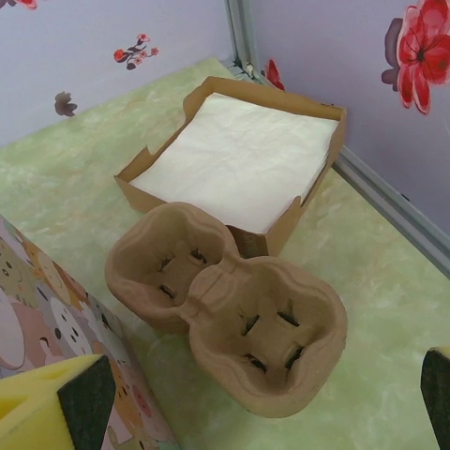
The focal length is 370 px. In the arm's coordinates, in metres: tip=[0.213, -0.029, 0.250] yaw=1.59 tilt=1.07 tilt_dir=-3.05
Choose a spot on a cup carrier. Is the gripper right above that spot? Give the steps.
Cup carrier: pixel (230, 309)
Going straight down, the gripper lands: below the picture
Gap right in the picture ~ -0.052 m
Gap up in the picture ~ 0.094 m
Picture right, in the arm's axes = (cos(yaw), sin(yaw)) = (cos(1.59), sin(1.59)) = (-0.019, 1.000)
Picture up, in the arm's axes = (-sin(yaw), cos(yaw)) = (-1.000, -0.019)
Move = gap right * picture right + gap up * picture up = -0.052 * (-0.019, 1.000) + 0.094 * (-1.000, -0.019) = (-0.093, -0.054) m
Goal = tip + move = (0.213, -0.029) + (-0.093, -0.054) = (0.120, -0.083) m
Distance to move = sqrt((-0.093)**2 + (-0.054)**2) = 0.108 m
Lined up (within 0.02 m)? 0.108 >= 0.02, so no
